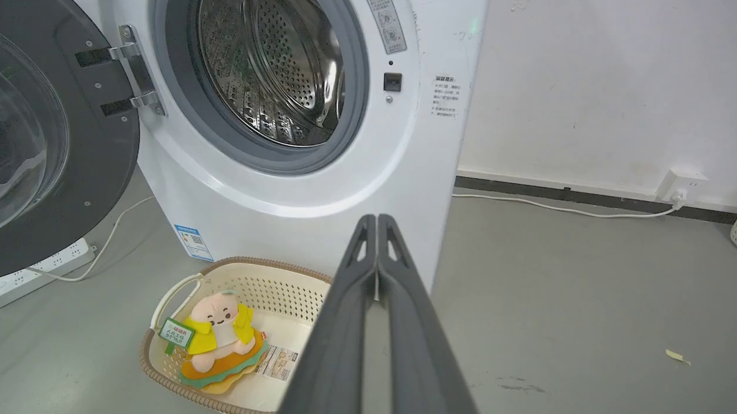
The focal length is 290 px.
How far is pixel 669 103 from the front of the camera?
701mm

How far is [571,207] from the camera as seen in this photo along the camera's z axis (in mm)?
894

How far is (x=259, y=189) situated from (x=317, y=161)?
146mm

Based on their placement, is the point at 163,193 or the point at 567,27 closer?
the point at 163,193

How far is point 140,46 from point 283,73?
326 mm

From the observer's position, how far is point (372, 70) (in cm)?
35.9

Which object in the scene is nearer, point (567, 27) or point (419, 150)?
point (419, 150)

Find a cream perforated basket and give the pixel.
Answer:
(171,290)

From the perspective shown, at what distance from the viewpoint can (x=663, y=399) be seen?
0.480m

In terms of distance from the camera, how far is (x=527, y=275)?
708 mm

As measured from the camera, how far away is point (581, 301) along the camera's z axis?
0.644 metres

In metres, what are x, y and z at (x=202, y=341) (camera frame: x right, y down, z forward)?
(-0.271, 0.220, 0.462)

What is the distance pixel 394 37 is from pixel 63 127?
1.551 feet

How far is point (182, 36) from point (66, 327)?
0.688 metres

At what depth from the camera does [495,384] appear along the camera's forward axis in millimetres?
519

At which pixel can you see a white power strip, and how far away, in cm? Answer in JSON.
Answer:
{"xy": [48, 265], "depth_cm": 72.5}

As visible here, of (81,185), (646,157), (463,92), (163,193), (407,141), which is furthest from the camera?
(646,157)

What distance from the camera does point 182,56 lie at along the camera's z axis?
45.0 centimetres

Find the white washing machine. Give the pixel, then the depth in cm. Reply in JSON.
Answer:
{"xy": [324, 190], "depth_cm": 49.4}

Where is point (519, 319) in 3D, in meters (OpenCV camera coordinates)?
(0.327, 0.245, 0.617)
